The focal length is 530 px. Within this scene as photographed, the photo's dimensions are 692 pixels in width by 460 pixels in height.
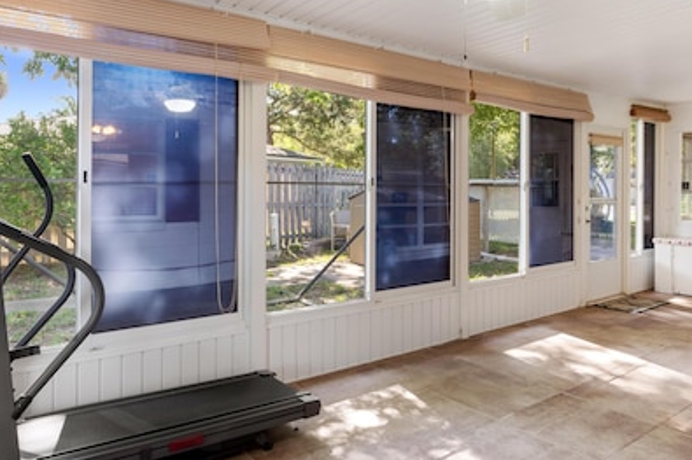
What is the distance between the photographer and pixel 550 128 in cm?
533

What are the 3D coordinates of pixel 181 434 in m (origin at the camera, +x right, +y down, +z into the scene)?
(-0.75, 0.95, 2.66)

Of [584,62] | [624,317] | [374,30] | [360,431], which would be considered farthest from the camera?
[624,317]

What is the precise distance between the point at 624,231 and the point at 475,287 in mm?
2678

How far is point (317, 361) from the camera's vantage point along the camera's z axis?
12.7 feet

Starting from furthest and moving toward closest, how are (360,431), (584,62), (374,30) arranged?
(584,62)
(374,30)
(360,431)

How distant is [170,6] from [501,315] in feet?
12.4

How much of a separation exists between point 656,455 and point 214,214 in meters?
2.80

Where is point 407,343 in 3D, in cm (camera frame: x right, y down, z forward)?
(51, 91, 435)

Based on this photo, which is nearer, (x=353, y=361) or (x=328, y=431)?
(x=328, y=431)

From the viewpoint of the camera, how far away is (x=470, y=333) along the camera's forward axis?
15.6 feet

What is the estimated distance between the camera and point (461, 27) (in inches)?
139

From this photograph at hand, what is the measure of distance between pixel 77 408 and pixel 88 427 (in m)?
0.28

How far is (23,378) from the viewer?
2916mm

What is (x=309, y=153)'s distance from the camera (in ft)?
16.7

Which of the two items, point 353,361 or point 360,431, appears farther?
point 353,361

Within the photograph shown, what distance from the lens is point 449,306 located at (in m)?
4.58

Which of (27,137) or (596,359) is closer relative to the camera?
(27,137)

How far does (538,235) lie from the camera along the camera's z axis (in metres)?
5.33

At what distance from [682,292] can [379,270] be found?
14.5 feet

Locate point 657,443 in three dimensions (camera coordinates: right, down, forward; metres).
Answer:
(1.66, 1.13, 2.75)

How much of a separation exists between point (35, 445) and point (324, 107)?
3563 millimetres

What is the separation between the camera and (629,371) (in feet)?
12.4
